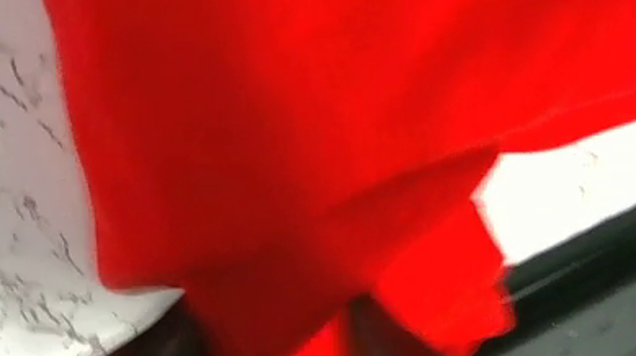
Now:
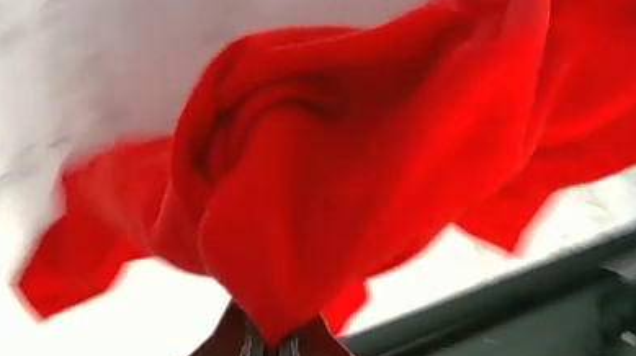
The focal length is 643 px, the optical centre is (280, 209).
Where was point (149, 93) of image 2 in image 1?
out of view
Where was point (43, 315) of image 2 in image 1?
out of view
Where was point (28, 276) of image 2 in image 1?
out of view
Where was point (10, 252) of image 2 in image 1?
out of view
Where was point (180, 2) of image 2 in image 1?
out of view
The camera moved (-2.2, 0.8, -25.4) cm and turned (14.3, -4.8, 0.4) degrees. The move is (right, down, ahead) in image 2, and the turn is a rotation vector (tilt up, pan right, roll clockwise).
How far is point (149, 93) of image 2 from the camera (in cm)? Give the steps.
In image 1: out of view, so can't triangulate
Estimated depth ≈ 33.7 cm
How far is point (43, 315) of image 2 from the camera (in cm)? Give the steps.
In image 1: out of view, so can't triangulate
Estimated depth ≈ 33.7 cm
